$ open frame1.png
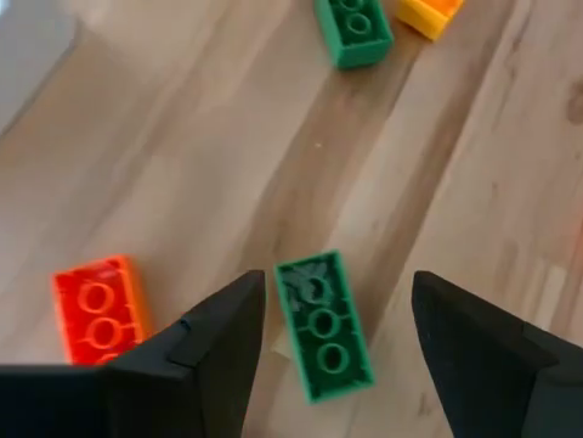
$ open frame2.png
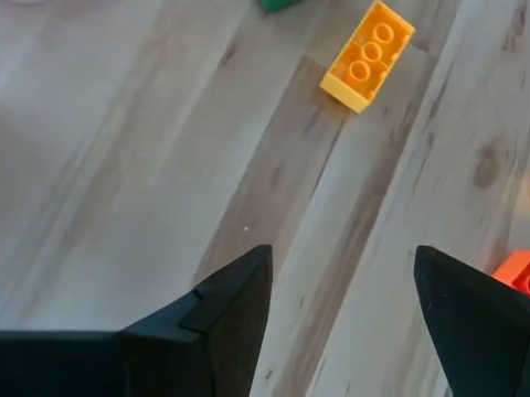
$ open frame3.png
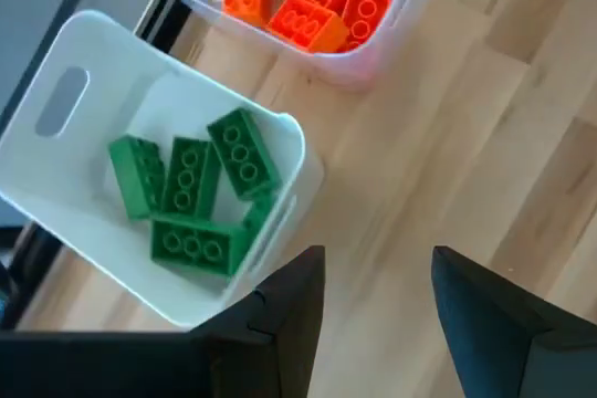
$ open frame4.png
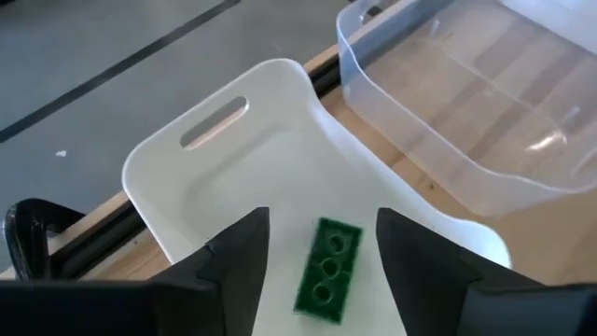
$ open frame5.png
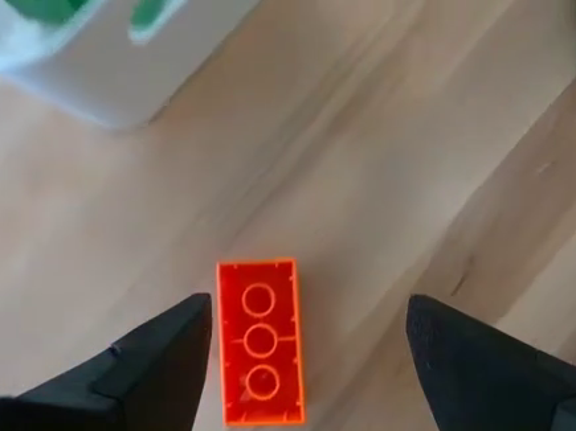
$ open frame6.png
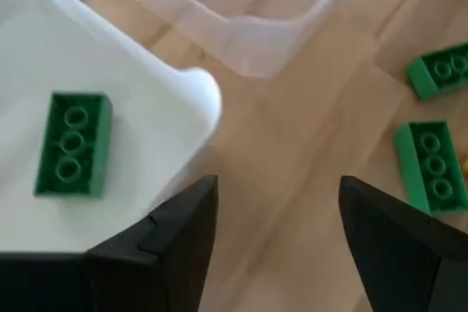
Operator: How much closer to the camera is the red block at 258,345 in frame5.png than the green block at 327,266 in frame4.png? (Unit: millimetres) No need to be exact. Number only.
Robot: 39
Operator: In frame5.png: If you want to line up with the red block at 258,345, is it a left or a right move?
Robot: left
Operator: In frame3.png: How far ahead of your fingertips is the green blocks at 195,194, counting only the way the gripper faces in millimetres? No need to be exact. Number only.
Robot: 166
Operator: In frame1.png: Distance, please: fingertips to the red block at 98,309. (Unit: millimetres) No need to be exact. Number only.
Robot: 126
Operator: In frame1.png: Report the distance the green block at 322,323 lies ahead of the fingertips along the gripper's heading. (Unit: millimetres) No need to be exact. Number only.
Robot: 65
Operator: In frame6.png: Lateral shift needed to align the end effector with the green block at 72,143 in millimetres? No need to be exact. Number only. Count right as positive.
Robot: -123
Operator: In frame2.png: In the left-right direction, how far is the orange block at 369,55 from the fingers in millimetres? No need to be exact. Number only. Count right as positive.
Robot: +23
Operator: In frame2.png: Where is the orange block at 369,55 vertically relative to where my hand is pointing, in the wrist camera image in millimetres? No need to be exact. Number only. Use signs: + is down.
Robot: -66
